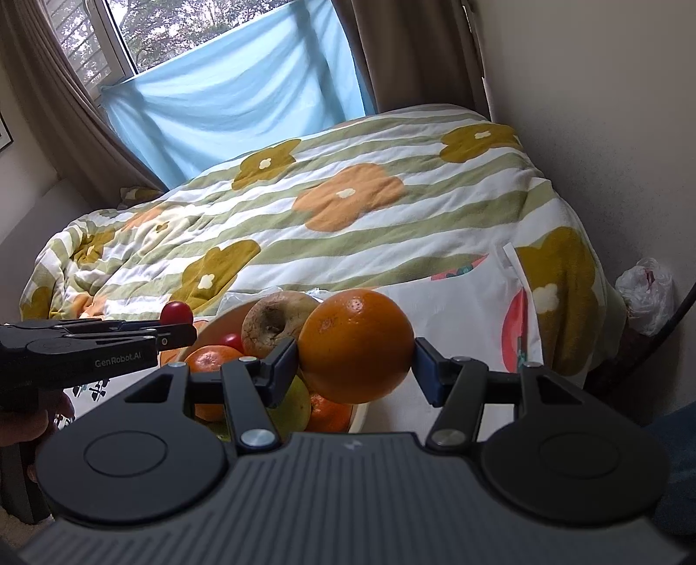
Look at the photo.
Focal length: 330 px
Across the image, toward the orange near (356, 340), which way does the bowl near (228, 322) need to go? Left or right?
right
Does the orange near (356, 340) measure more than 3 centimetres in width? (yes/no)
yes
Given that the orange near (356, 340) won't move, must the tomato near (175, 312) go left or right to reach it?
right
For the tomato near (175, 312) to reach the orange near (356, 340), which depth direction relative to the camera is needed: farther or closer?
closer
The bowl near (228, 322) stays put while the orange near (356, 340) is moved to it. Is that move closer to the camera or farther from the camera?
farther
